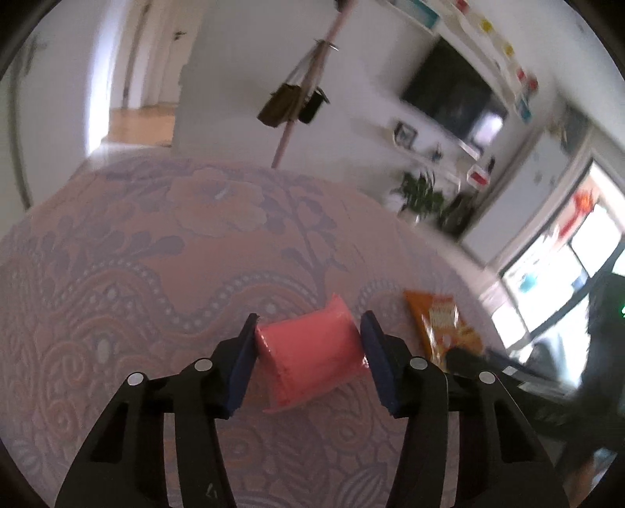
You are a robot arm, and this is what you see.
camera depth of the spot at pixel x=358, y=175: 1.75 m
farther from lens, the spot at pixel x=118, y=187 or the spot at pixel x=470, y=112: the spot at pixel x=470, y=112
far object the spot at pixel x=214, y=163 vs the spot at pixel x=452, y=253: the spot at pixel x=452, y=253
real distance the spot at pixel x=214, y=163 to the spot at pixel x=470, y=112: 2.04 m
